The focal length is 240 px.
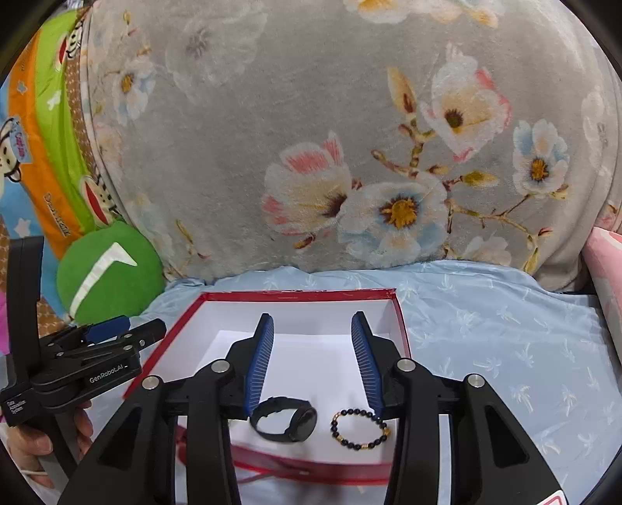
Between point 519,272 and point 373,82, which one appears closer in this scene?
point 373,82

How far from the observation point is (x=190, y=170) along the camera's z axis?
0.417 meters

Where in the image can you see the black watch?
[284, 422]

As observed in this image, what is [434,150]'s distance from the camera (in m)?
0.326

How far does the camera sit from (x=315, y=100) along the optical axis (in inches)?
12.16

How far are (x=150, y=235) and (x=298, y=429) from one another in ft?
2.013

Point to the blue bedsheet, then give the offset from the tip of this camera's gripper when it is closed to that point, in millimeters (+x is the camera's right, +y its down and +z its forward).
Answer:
(505, 330), offset (327, 82, 169)

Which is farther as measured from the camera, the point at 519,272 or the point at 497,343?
the point at 519,272

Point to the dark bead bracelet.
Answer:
(360, 429)

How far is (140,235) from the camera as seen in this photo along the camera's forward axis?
575 millimetres

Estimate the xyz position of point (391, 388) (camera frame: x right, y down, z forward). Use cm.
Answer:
(2.6, 4.2, 6.8)

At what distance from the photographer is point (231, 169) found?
1.330 ft

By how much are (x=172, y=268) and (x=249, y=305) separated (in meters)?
0.377

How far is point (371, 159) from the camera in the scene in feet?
1.181

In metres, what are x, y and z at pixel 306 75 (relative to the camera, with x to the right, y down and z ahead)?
(-0.009, -0.280, 0.285)

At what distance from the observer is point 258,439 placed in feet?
0.766

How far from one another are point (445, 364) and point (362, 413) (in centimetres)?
14.7

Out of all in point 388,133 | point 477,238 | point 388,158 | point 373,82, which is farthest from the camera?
point 477,238

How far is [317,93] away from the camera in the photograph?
30.2 centimetres

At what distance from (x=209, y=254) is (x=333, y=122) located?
0.408 m
